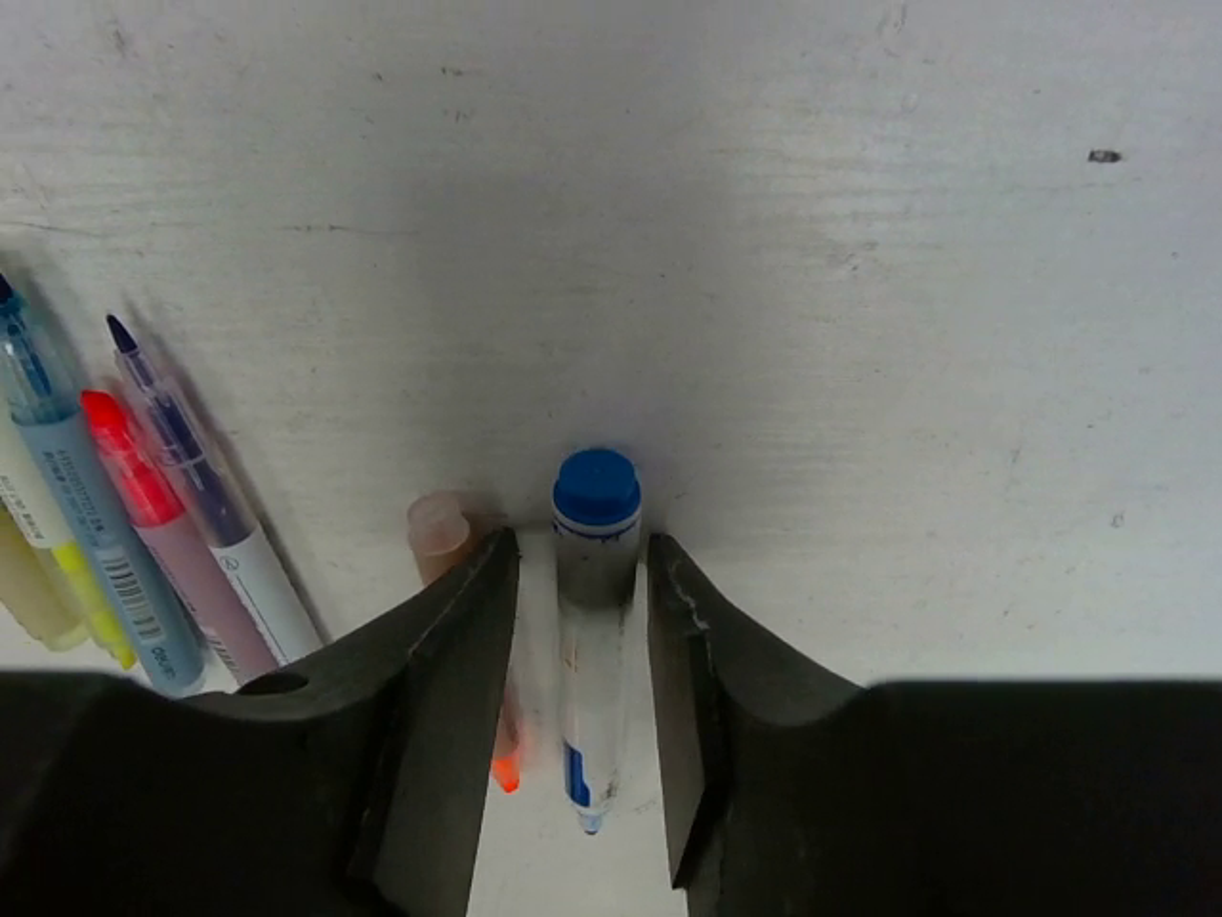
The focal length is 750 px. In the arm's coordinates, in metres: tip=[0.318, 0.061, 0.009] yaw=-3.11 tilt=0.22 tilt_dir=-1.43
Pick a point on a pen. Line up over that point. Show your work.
Pen: at (184, 449)
Where the gripper would land: (580, 552)
Offset right in the picture ≈ -0.067 m
Offset up in the picture ≈ 0.029 m
Picture right, in the arm's axes = (cos(yaw), sin(yaw)) = (cos(-3.11), sin(-3.11)) = (-1.000, -0.032)
Picture up, in the arm's axes = (-sin(yaw), cos(yaw)) = (0.032, -1.000)
Move = offset right × picture right + offset up × picture up = -0.067 × (-1.000, -0.032) + 0.029 × (0.032, -1.000) = (0.068, -0.027) m
Goal = tip + move = (0.318, 0.061) + (0.068, -0.027) = (0.386, 0.034) m
Distance to move = √(0.068² + (-0.027)²) = 0.073 m
Lined up before moving (within 0.02 m)? 0.073 ≥ 0.02, so no
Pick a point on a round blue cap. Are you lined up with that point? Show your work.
Round blue cap: at (596, 491)
Where the gripper would land: (580, 552)
Offset right in the picture ≈ 0.004 m
Offset up in the picture ≈ 0.022 m
Picture right, in the arm's axes = (cos(yaw), sin(yaw)) = (cos(-3.11), sin(-3.11)) = (-1.000, -0.032)
Picture up, in the arm's axes = (-sin(yaw), cos(yaw)) = (0.032, -1.000)
Move = offset right × picture right + offset up × picture up = 0.004 × (-1.000, -0.032) + 0.022 × (0.032, -1.000) = (-0.003, -0.022) m
Goal = tip + move = (0.318, 0.061) + (-0.003, -0.022) = (0.315, 0.039) m
Distance to move = √((-0.003)² + (-0.022)²) = 0.022 m
Lined up (within 0.02 m)? 0.022 ≥ 0.02, so no
